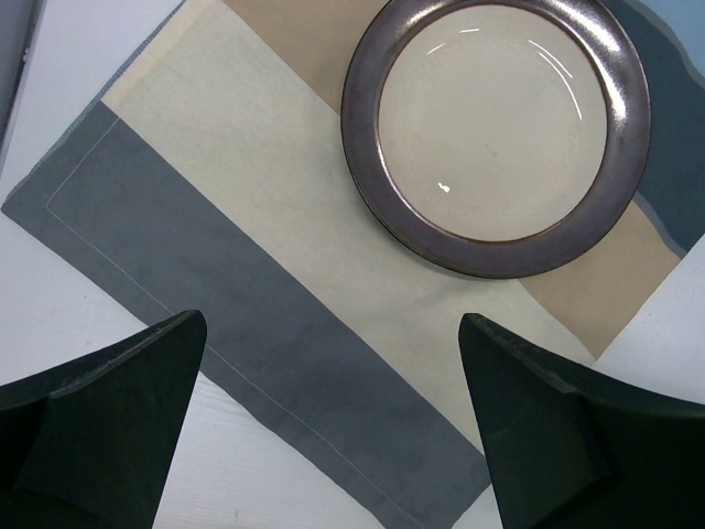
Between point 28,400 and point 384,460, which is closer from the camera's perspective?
point 28,400

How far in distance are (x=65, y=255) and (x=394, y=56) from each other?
10.74 inches

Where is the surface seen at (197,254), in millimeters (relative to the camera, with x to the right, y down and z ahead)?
(-108, -13, 310)

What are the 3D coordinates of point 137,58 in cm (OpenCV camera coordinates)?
(-15.0, -15.2, 30.4)

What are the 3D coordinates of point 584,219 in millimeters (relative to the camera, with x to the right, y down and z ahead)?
(172, -38, 311)

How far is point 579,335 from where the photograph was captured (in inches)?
12.81

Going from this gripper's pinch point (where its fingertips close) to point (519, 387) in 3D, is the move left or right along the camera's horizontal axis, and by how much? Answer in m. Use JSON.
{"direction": "right", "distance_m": 0.045}

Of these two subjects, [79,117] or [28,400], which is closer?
[28,400]

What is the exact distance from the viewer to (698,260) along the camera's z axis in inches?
13.44

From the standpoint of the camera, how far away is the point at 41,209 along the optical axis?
0.302 metres

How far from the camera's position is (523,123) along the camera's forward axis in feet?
1.036

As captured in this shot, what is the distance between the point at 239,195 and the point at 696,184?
1.156 feet

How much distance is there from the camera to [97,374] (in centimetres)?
9.0

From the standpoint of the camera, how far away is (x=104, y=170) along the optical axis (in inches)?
11.94

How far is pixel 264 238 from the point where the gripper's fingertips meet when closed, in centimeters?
17.7

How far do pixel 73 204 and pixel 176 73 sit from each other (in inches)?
4.68

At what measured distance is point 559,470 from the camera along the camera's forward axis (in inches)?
3.15

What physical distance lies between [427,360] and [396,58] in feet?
0.719

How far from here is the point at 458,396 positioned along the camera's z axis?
1.065 feet

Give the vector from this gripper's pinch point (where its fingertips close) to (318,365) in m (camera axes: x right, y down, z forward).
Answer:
(-0.016, 0.052, 0.168)

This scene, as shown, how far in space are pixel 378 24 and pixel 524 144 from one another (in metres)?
0.135

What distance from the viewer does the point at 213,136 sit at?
1.009ft

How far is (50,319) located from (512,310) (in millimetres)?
339

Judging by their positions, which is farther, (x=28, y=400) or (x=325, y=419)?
(x=325, y=419)

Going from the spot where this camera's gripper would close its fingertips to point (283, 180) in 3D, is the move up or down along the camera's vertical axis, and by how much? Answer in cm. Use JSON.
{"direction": "up", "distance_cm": 8.3}
